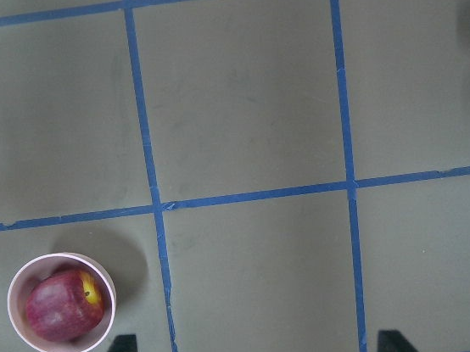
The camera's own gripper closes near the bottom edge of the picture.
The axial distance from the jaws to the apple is 266 mm.
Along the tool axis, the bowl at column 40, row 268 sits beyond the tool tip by 300 mm.
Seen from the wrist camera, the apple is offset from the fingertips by 192 mm left.
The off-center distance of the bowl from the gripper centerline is 235 mm left.
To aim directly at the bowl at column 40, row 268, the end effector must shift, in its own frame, down.
